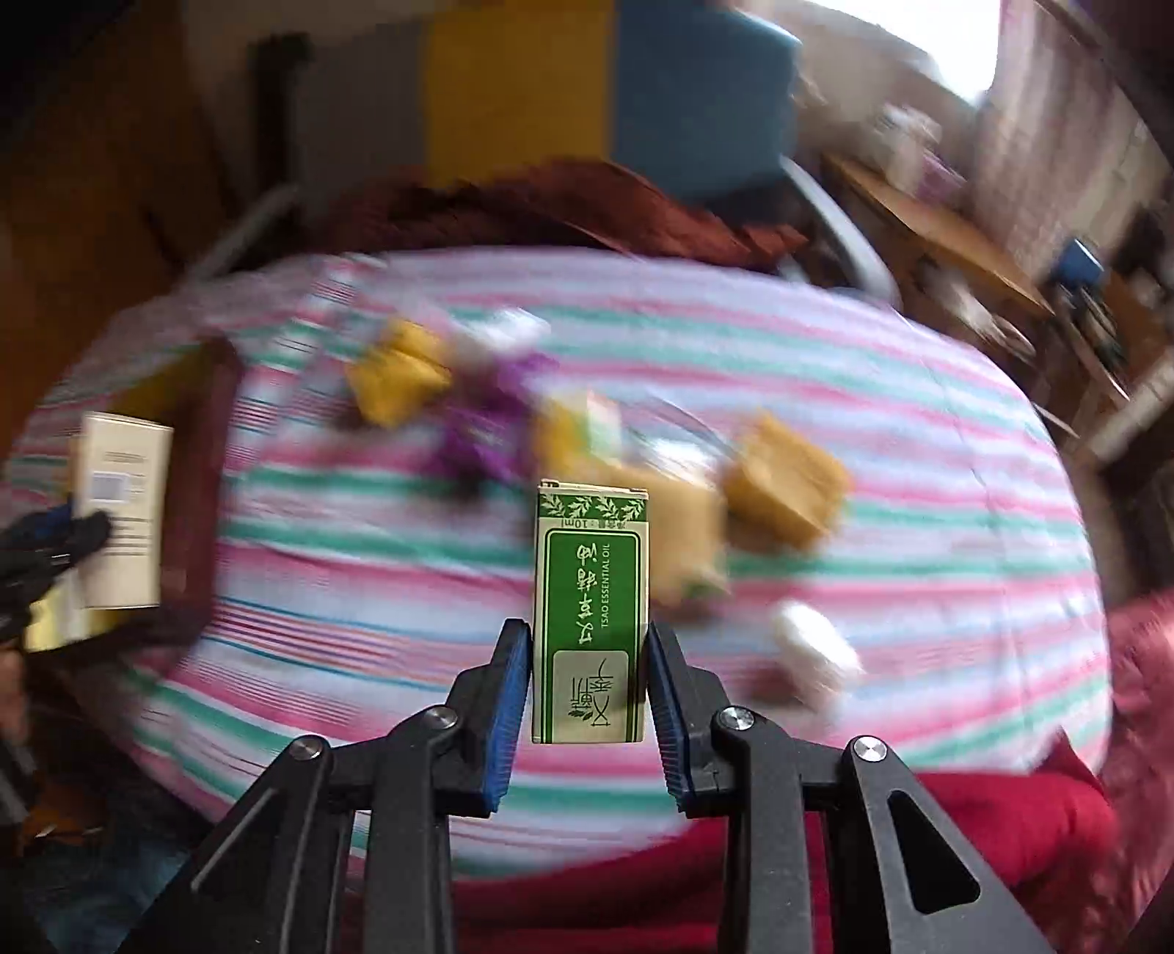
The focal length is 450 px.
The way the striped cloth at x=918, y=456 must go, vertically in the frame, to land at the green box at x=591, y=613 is down.
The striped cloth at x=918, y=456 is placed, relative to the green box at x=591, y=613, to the right in this shot.
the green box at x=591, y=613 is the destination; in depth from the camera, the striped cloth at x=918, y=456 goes closer
